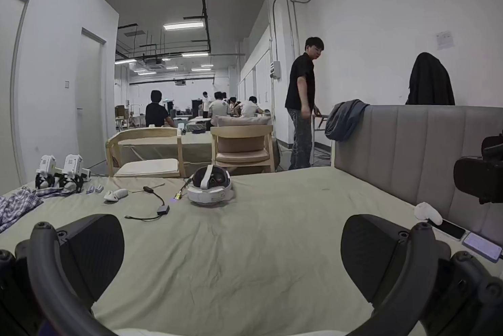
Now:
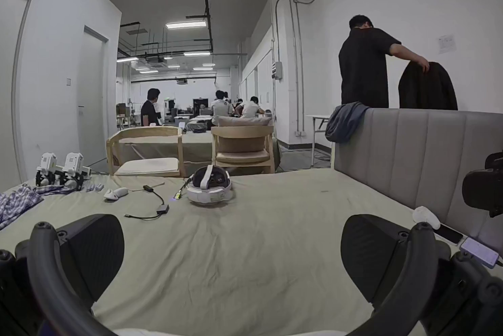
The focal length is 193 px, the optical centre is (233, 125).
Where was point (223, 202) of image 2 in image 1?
[223, 202]
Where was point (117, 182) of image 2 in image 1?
[116, 183]
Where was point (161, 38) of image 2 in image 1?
[159, 39]
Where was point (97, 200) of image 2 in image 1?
[97, 201]
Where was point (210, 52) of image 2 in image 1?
[208, 52]
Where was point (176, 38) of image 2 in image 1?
[174, 39]
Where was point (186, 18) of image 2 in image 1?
[183, 19]
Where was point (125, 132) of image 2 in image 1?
[124, 134]
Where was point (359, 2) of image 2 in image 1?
[356, 1]
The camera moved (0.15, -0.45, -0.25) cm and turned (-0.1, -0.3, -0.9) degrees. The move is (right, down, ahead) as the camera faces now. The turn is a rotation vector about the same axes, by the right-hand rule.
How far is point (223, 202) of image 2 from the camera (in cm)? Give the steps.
In image 1: (223, 202)
Lens distortion: small
With the camera's turn undone = (223, 202) rotated by (0.1, 0.3, 0.9) degrees = (223, 201)
Disparity in y = 201 - 202 = -1 px, too small to triangulate
Estimated depth ≈ 73.3 cm
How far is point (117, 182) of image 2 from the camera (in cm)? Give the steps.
In image 1: (116, 183)
Lens distortion: too large to triangulate
Estimated depth ≈ 91.3 cm
